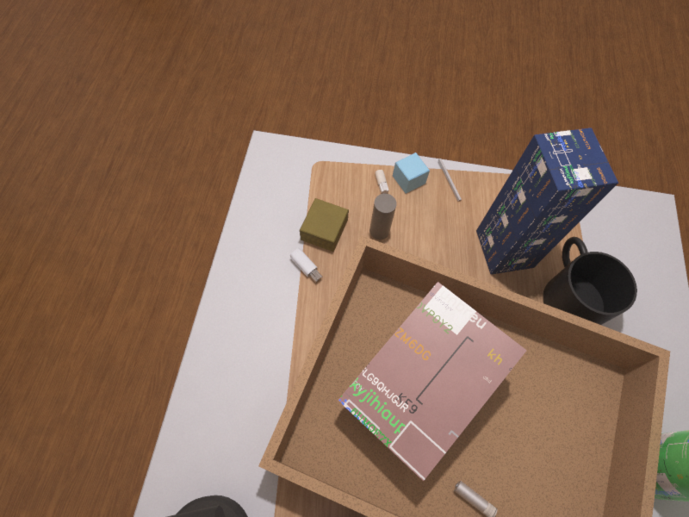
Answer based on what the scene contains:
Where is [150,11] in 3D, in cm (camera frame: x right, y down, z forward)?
(-89.2, -113.4, 215.8)

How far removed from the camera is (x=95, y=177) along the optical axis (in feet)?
5.816

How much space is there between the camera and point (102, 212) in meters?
1.712

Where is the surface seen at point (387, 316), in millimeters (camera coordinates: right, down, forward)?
(59, 80, 647)

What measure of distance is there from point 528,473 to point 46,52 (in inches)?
94.23

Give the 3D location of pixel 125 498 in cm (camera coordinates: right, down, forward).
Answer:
(-62.1, 67.9, 133.0)

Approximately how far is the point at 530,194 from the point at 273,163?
0.400 metres

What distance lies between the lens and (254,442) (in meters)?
0.578

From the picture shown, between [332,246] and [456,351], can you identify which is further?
[332,246]

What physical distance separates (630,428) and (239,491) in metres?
0.473

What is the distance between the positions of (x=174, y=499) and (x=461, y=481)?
0.337 metres

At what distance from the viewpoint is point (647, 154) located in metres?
1.906

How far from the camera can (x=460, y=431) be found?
50.9 centimetres

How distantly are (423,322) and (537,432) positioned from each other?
21.2 centimetres

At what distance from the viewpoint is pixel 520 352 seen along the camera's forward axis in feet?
1.718

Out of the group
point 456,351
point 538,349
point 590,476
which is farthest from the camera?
point 538,349

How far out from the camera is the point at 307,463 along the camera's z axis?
1.857ft

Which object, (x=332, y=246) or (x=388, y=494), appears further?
(x=332, y=246)

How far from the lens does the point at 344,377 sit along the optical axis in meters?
0.610

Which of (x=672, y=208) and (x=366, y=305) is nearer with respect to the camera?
(x=366, y=305)

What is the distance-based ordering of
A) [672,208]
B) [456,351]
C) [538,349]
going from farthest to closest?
[672,208], [538,349], [456,351]

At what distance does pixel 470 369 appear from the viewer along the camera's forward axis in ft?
1.727

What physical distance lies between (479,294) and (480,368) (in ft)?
0.370
